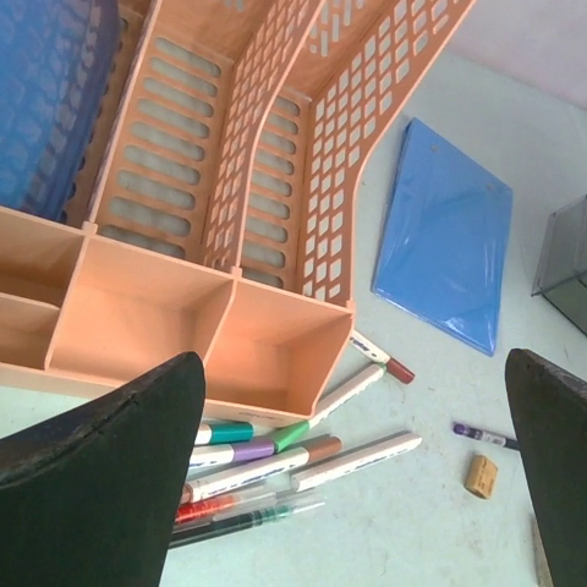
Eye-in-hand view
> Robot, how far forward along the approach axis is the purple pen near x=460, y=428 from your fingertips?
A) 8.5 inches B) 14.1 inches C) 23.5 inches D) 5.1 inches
D
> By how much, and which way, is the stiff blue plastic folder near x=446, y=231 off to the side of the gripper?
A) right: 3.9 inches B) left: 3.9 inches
A
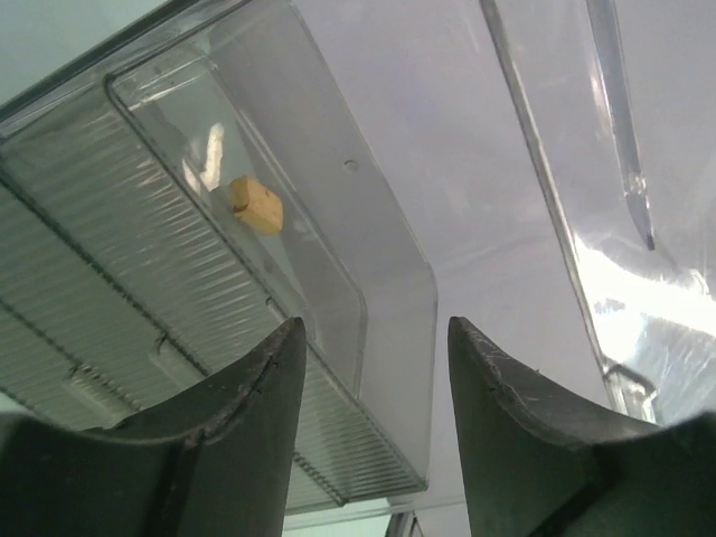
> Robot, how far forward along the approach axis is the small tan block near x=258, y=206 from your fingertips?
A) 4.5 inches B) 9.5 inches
A
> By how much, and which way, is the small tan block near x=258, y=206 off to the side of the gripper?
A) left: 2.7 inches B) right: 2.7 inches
A
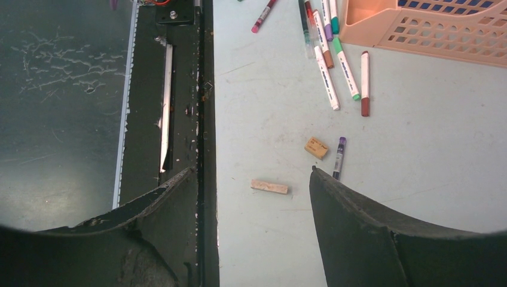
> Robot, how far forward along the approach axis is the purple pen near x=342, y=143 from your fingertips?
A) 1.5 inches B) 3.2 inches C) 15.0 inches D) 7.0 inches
D
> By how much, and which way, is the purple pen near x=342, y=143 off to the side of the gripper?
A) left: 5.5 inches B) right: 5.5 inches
B
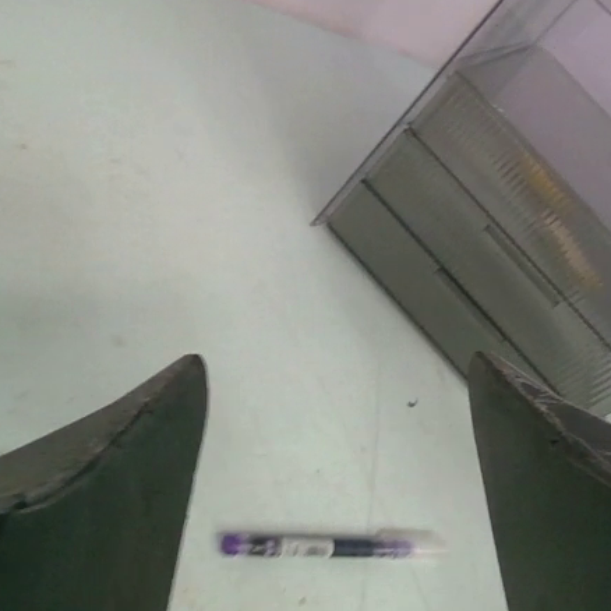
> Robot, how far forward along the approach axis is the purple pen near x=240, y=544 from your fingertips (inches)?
0.4 inches
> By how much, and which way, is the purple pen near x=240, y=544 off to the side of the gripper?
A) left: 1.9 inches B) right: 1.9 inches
A
